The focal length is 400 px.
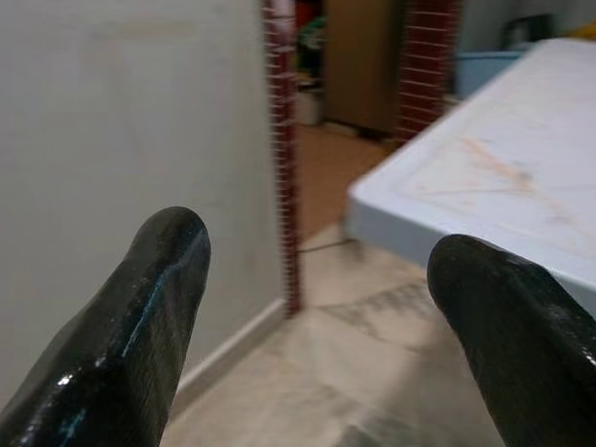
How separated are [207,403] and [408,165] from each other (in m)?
0.784

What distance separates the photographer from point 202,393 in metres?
0.913

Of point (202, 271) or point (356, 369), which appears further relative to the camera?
point (356, 369)

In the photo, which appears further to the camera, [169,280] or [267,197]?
[267,197]

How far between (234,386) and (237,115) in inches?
24.72

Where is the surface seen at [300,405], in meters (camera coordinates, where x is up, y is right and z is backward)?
(-0.418, 0.003, -0.898)

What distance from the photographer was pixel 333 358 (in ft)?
3.260

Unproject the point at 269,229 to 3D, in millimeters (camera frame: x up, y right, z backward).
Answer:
(-15, -75, -985)

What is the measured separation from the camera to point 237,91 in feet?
2.690

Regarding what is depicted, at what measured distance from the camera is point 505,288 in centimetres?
7.5

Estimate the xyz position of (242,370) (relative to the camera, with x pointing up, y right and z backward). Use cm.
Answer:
(-36.4, -14.1, -96.9)

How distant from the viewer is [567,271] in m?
0.242

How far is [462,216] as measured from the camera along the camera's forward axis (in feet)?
0.947

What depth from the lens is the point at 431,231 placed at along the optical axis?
29.4 centimetres

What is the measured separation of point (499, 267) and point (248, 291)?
931mm

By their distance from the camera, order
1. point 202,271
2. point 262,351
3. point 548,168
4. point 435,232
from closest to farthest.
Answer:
point 202,271 < point 435,232 < point 548,168 < point 262,351

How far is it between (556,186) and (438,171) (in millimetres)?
93

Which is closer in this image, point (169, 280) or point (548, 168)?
point (169, 280)

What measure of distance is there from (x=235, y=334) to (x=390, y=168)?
0.750 meters

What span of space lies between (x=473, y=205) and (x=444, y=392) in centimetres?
76.7

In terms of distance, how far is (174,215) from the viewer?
9.3cm

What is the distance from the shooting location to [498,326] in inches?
3.02

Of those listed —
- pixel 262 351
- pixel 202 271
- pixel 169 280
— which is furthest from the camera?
pixel 262 351
